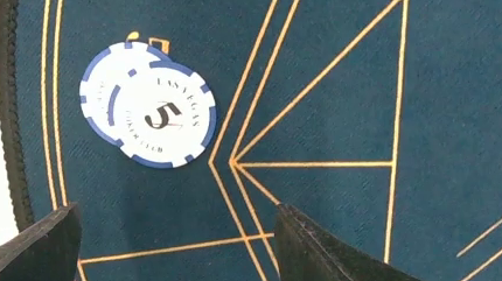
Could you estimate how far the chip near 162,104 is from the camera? The camera is 168 mm from the chip near 162,104.
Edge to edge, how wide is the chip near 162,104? About 40 mm across.
